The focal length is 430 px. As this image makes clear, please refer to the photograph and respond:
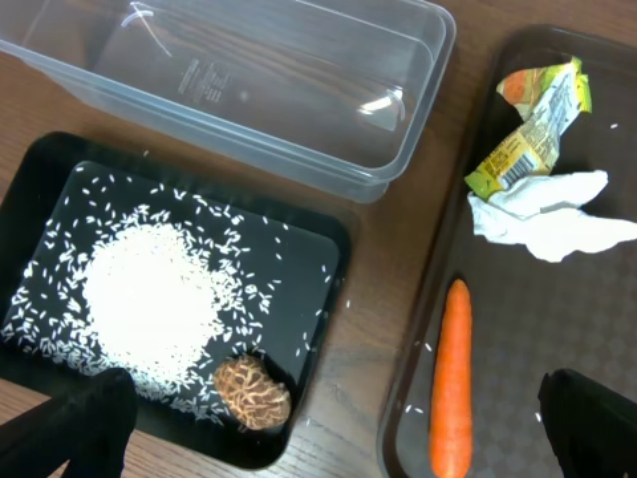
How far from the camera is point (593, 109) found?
14.23 inches

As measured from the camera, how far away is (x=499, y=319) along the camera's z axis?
1.098 feet

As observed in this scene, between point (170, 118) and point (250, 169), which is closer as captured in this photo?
point (170, 118)

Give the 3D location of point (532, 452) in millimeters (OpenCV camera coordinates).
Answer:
(161, 160, 313)

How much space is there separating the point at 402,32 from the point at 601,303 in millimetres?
262

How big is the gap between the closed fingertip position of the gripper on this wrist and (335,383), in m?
0.254

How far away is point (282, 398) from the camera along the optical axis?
12.43 inches

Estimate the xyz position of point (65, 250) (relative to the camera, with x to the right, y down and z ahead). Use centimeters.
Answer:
(-21.4, 1.0, 37.6)

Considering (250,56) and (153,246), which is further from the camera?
(250,56)

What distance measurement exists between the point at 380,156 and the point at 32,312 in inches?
12.52

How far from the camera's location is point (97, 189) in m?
0.385

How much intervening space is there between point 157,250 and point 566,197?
1.079 feet

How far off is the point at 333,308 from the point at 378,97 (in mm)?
188

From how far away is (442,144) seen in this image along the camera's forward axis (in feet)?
1.209

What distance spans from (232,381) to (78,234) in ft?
0.615

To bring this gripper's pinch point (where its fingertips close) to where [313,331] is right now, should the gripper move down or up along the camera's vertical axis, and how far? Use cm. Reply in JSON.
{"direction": "down", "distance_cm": 4.0}

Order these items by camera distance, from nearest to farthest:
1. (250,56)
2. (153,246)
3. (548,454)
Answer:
1. (548,454)
2. (153,246)
3. (250,56)

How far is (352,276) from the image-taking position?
0.352 m

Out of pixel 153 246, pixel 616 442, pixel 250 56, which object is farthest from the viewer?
pixel 250 56

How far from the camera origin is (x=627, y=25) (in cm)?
37.6

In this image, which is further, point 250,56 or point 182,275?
point 250,56

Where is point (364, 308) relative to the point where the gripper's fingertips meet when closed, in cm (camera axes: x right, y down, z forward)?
(3.3, 2.2, 25.1)

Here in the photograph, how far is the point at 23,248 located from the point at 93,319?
3.36 inches

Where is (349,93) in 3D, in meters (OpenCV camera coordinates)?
(0.028, -0.129, 0.382)

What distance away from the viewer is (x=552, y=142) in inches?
12.97

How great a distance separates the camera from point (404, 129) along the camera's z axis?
1.210 ft

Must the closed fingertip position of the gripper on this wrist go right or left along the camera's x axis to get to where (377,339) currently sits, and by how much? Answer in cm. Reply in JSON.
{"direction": "right", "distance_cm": 4.3}
